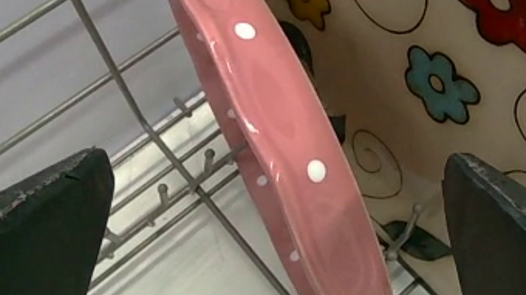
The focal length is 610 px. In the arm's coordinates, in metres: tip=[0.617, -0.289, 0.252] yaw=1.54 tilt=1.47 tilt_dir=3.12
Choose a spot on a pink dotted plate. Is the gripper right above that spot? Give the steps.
Pink dotted plate: pixel (268, 110)
Going straight down, the gripper lands at: (279, 189)
Offset right in the image ~ -0.004 m
Offset up in the image ~ 0.023 m
Image right, in the arm's axes = (cos(yaw), sin(yaw)) = (cos(1.54), sin(1.54)) = (0.031, 1.000)
Image up, in the arm's axes = (-sin(yaw), cos(yaw)) = (-1.000, 0.031)
Move = offset right * image right + offset up * image up = -0.004 * (0.031, 1.000) + 0.023 * (-1.000, 0.031) = (-0.023, -0.003) m
Target = tip + move = (0.617, -0.289) + (-0.023, -0.003) = (0.594, -0.292) m
Length of the move = sqrt((-0.023)**2 + (-0.003)**2) = 0.023 m
Lined up (within 0.02 m)? 0.023 >= 0.02, so no
